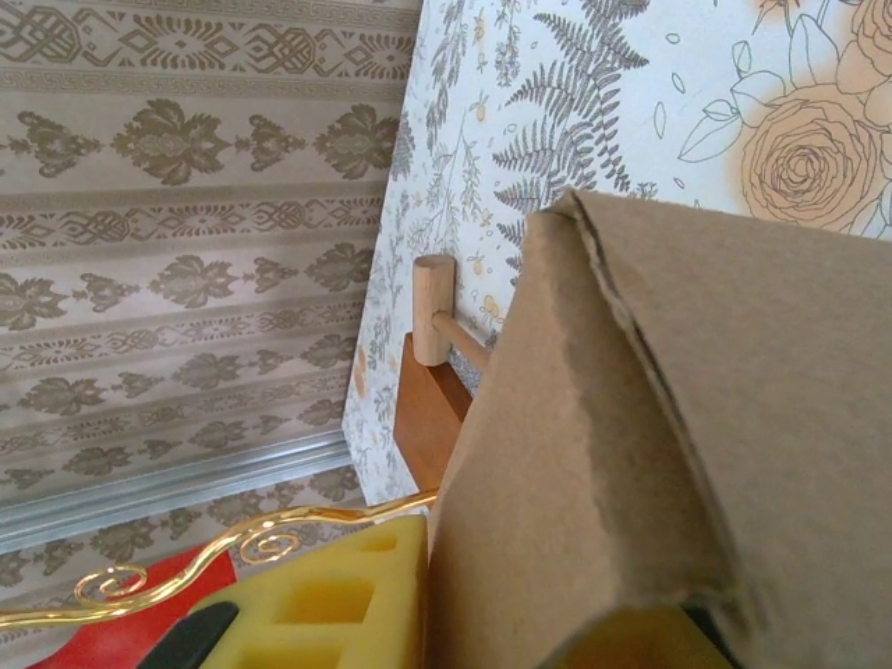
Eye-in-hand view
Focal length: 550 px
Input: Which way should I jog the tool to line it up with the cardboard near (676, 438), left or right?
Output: right
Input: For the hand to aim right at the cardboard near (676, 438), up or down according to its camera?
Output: up
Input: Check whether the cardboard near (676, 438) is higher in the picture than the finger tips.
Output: yes
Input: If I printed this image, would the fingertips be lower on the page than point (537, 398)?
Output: yes
